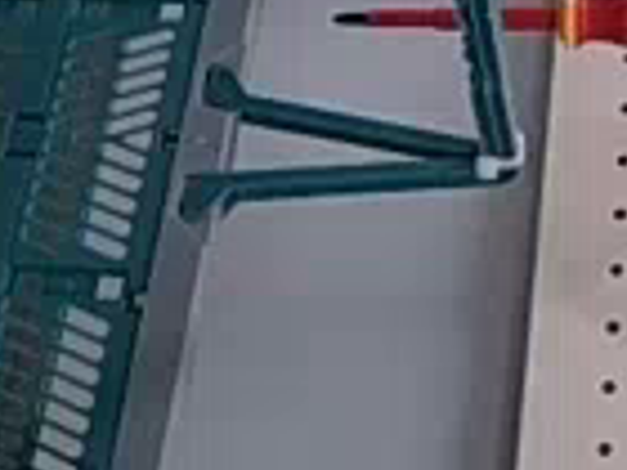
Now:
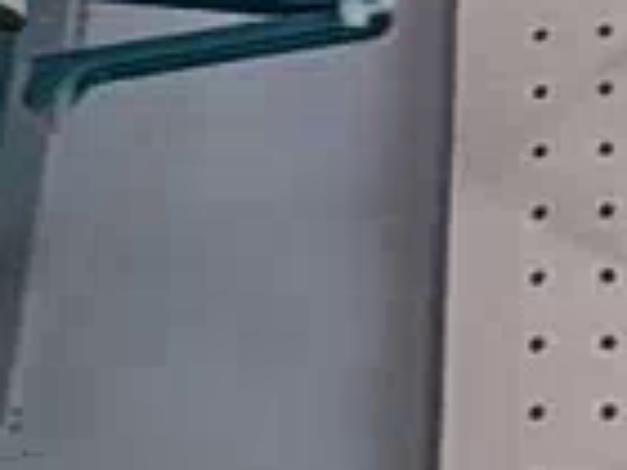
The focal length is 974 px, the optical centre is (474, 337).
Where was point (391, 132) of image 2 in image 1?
[475, 233]
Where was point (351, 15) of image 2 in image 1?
[485, 170]
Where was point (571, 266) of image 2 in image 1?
out of view
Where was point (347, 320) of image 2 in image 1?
[423, 406]
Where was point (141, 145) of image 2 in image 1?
[239, 223]
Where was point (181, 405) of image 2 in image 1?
out of view
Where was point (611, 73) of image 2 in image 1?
out of view
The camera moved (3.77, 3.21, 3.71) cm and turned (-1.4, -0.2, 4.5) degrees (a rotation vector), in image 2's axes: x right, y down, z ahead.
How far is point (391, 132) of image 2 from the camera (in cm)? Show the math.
Same point in image 1: (475, 233)
Lens distortion: small
Corrected for the turn = (475, 233) rotated by (1.4, 0.2, -4.5) degrees = (469, 209)
Shift in x = 469 - 391 = 78 px
Pixels from centre = 469 - 474 = -5 px
Depth = (focal length * move right - pixels from centre * move ahead) / shift = (974 * 3.77 - (-5) * 3.71) / 78 = (3671.98 - (-18.55)) / 78 = 3690.53 / 78 = 47.3 cm
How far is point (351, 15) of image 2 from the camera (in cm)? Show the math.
Same point in image 1: (485, 170)
Lens distortion: small
Corrected for the turn = (485, 170) rotated by (1.4, 0.2, -4.5) degrees = (474, 145)
Shift in y = 145 - 15 = 130 px
Pixels from centre = 145 - 337 = -192 px
Depth = (focal length * move down - pixels from centre * move ahead) / shift = (974 * 3.21 - (-192) * 3.71) / 130 = (3126.54 - (-712.32)) / 130 = 3838.86 / 130 = 29.5 cm
